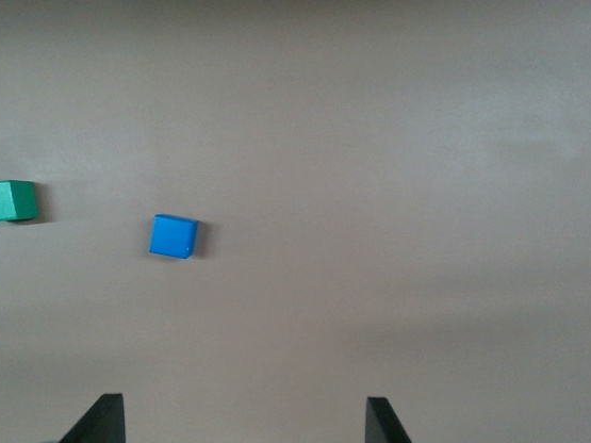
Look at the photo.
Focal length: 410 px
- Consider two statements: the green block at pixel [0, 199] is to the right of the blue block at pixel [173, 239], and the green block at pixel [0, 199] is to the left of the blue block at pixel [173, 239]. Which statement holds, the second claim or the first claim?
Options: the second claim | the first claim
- the second claim
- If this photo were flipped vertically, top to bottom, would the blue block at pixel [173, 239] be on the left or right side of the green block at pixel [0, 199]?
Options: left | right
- right
